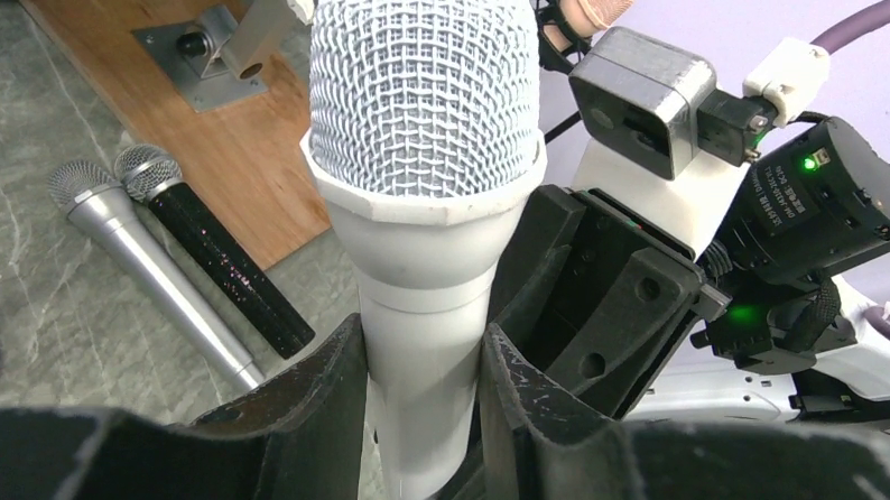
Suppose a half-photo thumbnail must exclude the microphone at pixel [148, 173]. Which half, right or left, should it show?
right
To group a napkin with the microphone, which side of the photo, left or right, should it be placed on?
left
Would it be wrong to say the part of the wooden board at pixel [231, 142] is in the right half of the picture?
yes
